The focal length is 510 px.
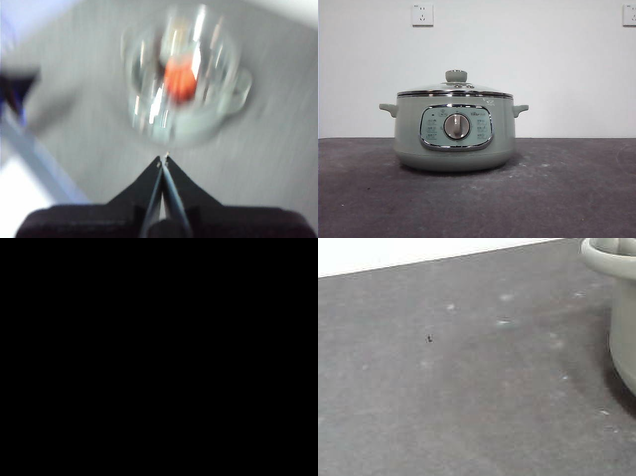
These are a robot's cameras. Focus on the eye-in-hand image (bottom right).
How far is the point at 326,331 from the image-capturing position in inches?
22.49

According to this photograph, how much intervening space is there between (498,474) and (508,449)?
0.087 feet

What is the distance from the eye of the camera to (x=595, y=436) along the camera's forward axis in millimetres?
346

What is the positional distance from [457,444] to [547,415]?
0.072m

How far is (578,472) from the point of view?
1.034 feet

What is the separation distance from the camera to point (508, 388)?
1.366ft

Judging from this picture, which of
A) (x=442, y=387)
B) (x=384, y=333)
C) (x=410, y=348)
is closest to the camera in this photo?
(x=442, y=387)

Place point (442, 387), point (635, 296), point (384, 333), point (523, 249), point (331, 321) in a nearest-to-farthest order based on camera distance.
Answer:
point (635, 296), point (442, 387), point (384, 333), point (331, 321), point (523, 249)

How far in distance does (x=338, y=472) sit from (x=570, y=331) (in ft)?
0.874

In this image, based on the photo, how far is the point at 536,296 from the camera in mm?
594

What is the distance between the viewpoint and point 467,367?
45.9cm

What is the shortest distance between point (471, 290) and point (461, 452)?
1.085ft

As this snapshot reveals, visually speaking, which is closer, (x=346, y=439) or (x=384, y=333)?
(x=346, y=439)

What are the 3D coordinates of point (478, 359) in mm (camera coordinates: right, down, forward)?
(1, 2, 471)

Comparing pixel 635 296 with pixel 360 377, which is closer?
pixel 635 296

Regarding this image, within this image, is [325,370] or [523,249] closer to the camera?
[325,370]

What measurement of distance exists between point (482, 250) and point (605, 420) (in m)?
0.482

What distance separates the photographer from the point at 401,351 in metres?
0.504

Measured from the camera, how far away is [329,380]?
0.462m

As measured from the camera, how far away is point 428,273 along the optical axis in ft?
2.375

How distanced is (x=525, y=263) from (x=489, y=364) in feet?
0.941

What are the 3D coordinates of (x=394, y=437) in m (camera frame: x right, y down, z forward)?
(-0.061, 0.059, 0.369)

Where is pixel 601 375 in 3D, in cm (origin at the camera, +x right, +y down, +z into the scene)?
(10.1, 1.5, 41.9)
